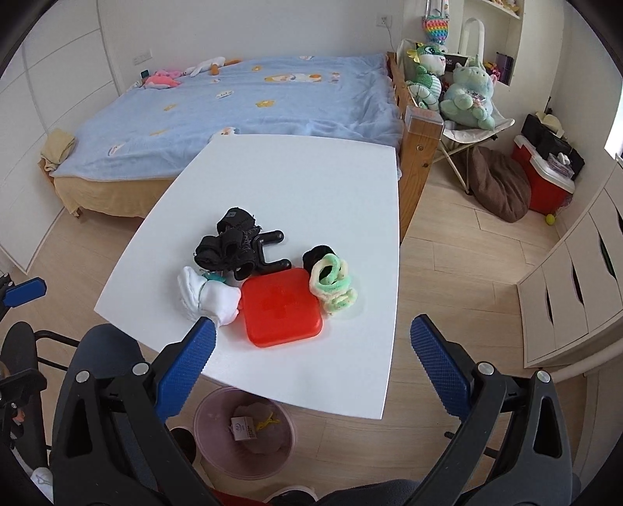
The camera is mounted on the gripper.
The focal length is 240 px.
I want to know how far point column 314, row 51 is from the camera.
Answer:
41.6 in
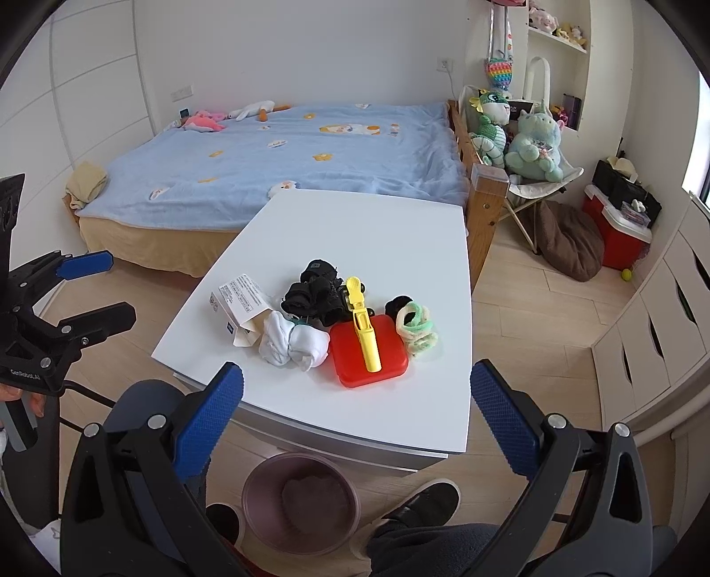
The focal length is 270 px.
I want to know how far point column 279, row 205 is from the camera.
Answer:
18.0 in
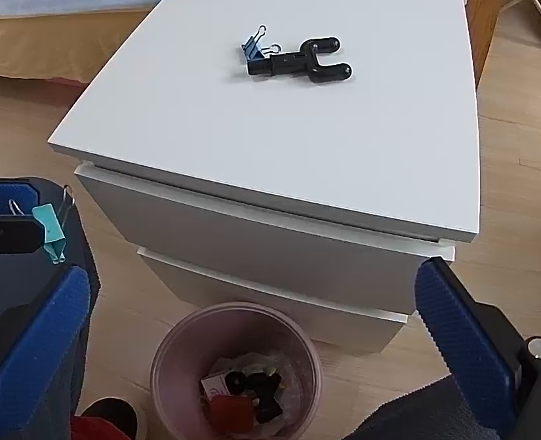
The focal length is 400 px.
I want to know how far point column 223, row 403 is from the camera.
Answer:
22.8 in
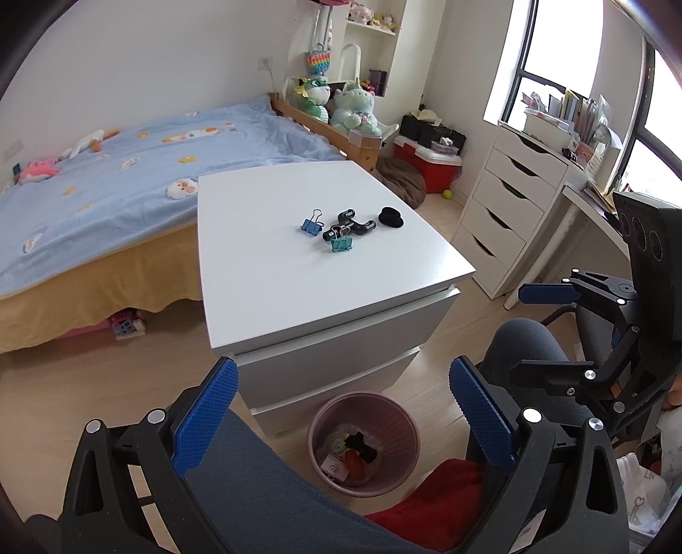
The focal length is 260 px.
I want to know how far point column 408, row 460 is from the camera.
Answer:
16.0 in
